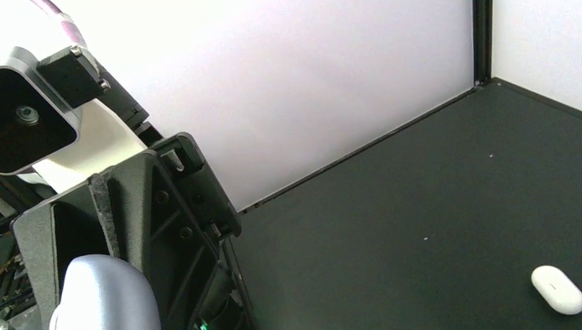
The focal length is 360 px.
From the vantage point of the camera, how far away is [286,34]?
0.70m

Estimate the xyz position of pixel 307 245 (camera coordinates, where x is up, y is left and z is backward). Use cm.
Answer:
(-14.9, -3.1, -66.6)

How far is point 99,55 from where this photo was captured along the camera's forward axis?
0.62 m

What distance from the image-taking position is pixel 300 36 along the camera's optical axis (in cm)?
71.6

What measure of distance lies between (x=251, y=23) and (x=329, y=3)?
0.514 feet

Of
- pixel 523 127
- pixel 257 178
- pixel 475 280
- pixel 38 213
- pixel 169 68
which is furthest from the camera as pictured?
pixel 257 178

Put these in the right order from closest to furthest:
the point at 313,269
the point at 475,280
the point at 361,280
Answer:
the point at 475,280, the point at 361,280, the point at 313,269

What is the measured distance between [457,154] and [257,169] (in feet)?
1.39

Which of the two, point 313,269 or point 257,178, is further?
point 257,178

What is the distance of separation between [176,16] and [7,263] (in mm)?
806

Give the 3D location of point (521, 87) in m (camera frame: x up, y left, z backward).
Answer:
(0.172, -0.514, -0.803)

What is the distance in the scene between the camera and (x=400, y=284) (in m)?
0.55

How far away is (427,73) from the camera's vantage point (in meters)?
0.86

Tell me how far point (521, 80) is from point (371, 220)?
49.6 cm

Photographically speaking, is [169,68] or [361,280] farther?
[169,68]

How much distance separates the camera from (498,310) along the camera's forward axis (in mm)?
470

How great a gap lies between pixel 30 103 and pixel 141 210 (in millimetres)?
62

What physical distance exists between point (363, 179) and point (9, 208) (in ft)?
3.56

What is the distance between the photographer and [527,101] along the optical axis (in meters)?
0.76

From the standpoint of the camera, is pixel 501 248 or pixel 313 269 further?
pixel 313 269

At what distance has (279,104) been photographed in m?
0.77

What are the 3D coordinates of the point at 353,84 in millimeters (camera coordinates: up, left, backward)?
(178, -139, -809)

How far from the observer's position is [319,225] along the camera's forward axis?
693 millimetres
